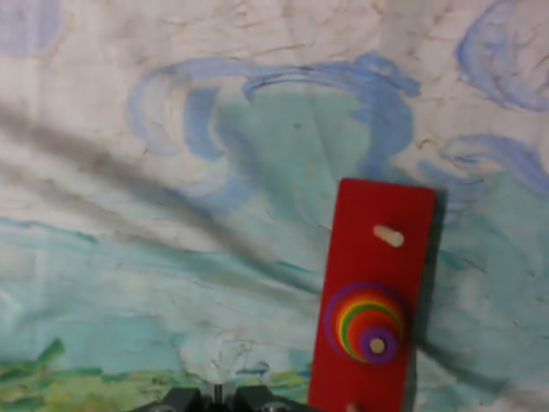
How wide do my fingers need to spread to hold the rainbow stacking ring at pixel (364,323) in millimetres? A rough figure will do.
~49mm

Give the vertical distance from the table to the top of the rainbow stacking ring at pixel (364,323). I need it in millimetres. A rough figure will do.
~71mm

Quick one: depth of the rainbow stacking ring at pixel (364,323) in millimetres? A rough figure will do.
~332mm

